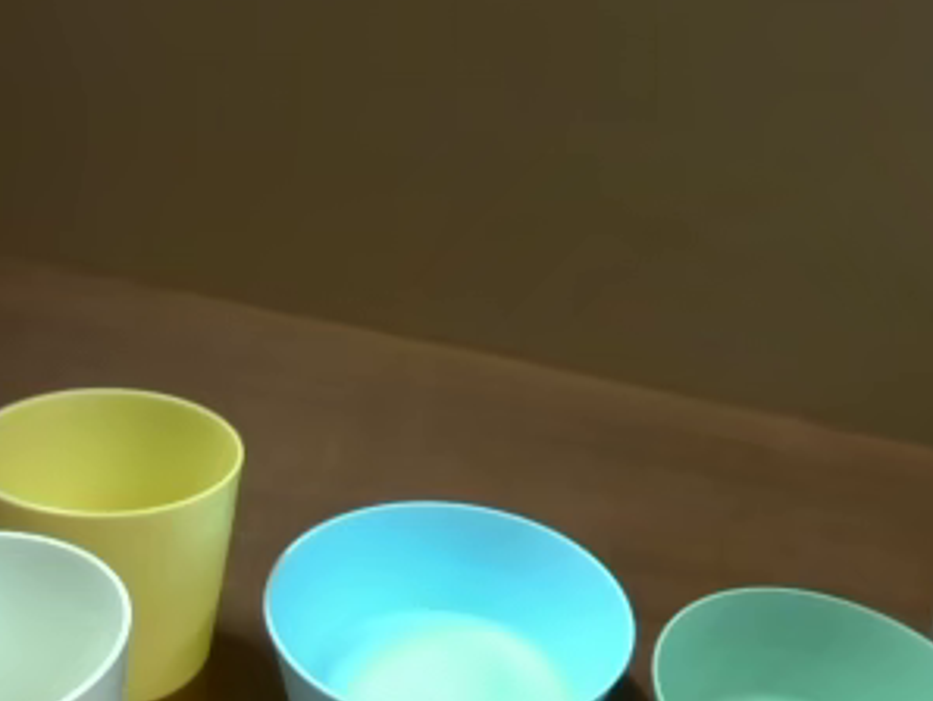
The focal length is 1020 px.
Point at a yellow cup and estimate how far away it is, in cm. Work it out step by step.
Location: (101, 464)
Edges: (44, 395), (215, 610)
Span in pixels = sqrt((215 - 44)^2 + (610 - 395)^2) = 275 px
Real span ≈ 8.6 cm
Distance = focal length * real span / span in pixels = 1020 * 8.6 / 275 = 31.9 cm
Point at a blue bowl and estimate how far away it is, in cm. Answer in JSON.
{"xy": [449, 618], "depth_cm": 39.0}
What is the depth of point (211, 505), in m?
0.296
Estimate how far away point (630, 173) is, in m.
0.567
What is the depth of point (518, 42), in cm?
54.0
